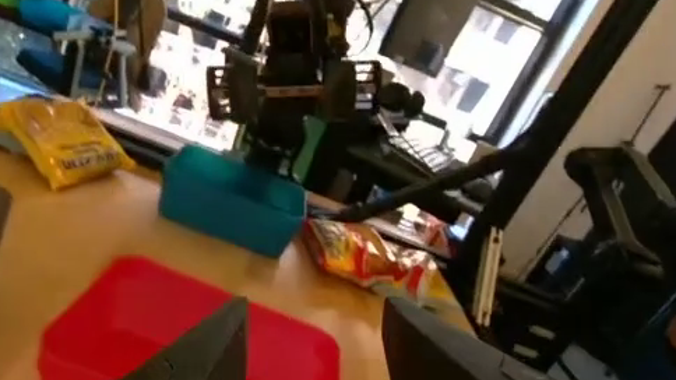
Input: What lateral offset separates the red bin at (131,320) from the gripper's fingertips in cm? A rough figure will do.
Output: Maybe 12 centimeters to the left.
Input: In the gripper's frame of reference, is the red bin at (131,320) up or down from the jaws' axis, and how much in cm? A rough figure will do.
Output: Looks like 13 centimeters down.
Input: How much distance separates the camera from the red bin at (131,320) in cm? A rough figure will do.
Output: About 36 centimeters from the camera.
